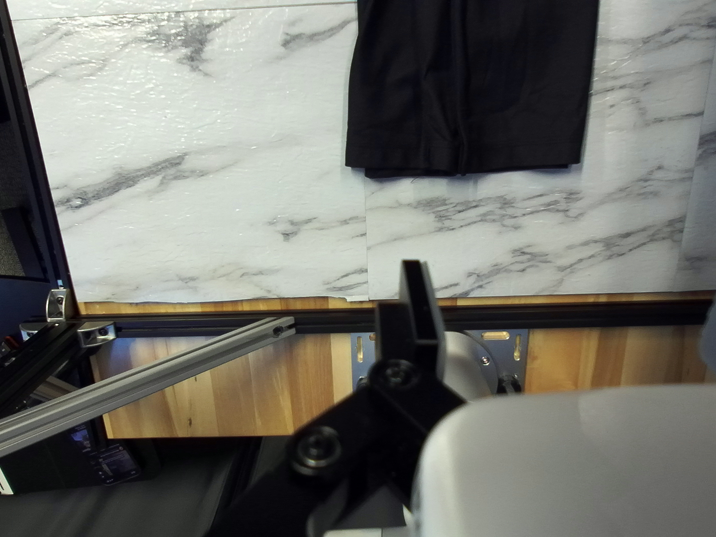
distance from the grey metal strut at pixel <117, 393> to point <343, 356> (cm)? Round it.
~23 cm
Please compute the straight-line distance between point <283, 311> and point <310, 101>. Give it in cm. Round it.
Around 21 cm.
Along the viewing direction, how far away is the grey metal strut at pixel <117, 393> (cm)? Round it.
44 cm or so.
